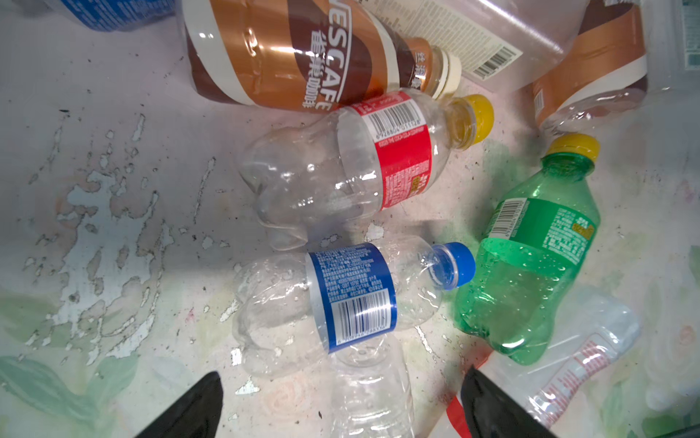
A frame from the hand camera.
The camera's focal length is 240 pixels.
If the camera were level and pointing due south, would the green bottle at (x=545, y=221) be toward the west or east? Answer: west
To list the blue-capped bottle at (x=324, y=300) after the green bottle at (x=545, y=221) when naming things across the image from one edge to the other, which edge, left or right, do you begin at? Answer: right
